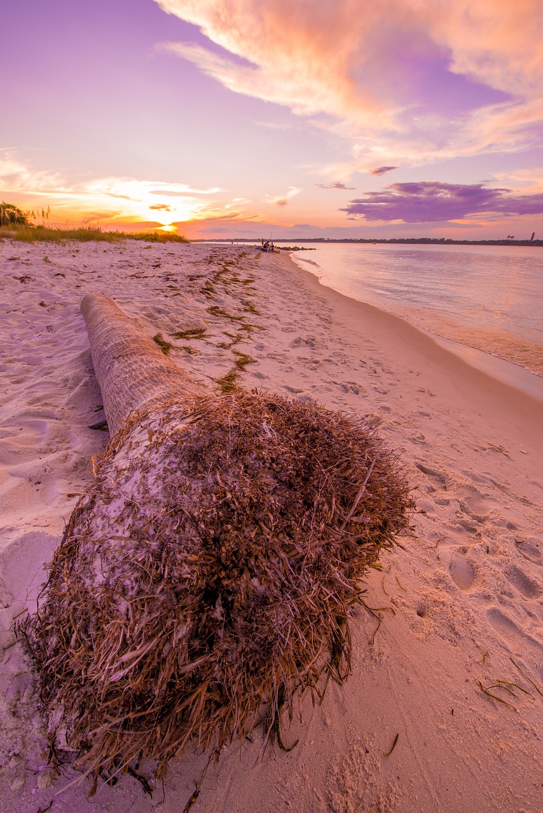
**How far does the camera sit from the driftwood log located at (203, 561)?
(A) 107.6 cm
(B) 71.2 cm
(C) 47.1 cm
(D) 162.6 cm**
B

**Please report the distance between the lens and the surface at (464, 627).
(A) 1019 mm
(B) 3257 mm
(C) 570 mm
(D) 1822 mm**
A

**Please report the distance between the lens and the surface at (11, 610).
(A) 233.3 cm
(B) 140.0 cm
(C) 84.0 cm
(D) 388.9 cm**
C

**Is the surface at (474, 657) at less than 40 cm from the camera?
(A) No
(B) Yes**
A

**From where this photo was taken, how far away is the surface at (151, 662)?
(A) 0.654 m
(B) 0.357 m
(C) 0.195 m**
A

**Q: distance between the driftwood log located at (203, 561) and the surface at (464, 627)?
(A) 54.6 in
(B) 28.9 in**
B

